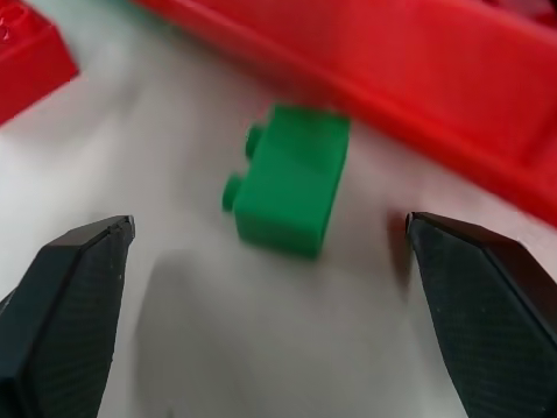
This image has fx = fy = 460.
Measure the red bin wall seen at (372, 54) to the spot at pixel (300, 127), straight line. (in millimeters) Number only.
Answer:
24
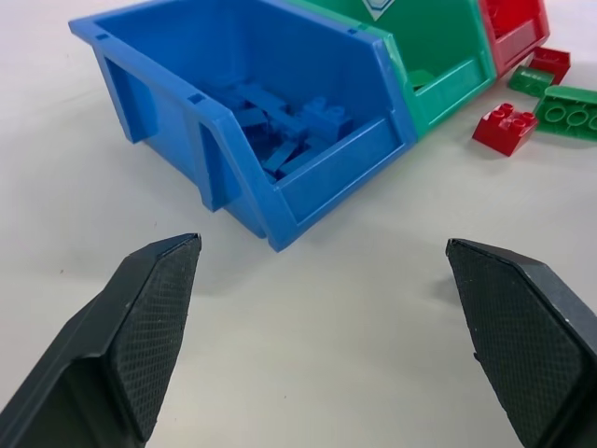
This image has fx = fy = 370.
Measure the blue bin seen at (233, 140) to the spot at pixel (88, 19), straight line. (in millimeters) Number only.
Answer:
154
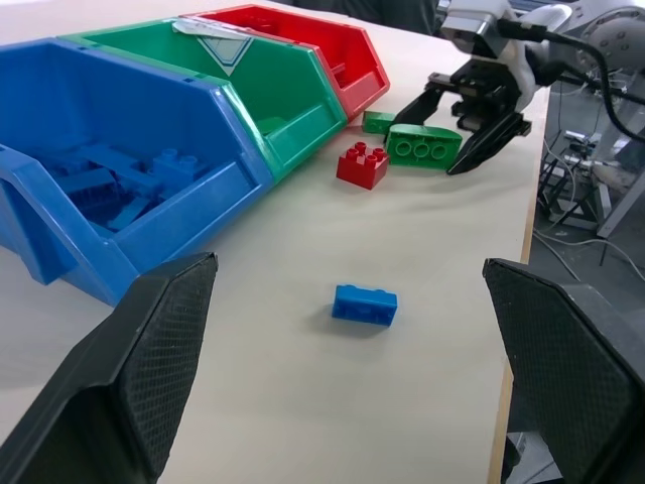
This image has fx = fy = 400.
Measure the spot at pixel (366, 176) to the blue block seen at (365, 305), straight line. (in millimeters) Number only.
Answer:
139
